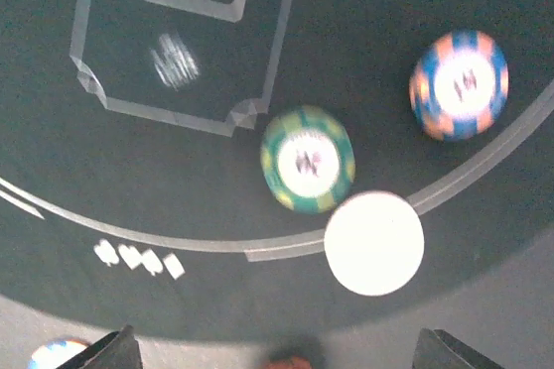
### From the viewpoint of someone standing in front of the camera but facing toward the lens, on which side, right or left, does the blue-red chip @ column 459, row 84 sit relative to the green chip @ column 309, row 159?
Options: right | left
left

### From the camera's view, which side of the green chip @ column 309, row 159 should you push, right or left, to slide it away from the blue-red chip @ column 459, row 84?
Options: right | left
right

